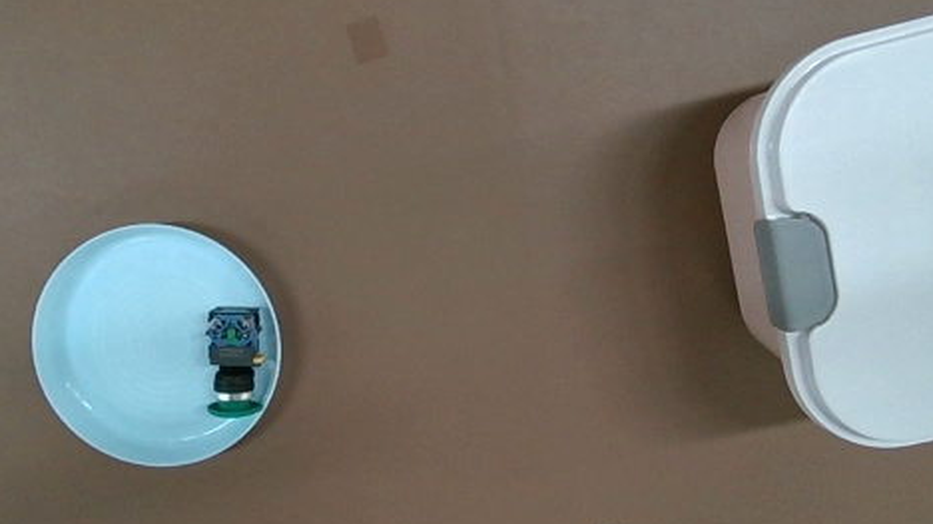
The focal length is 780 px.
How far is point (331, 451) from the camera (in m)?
0.60
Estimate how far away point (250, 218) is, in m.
0.58
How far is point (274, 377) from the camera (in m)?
0.57
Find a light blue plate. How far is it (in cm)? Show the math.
Position in the image: (124, 371)
Opposite edges: (32, 344), (280, 344)
Size in the image = 280 - 32 = 248 px
Physical size ~ 18.6 cm
Distance = focal length * physical size / size in the image = 780 * 18.6 / 248 = 58.5 cm
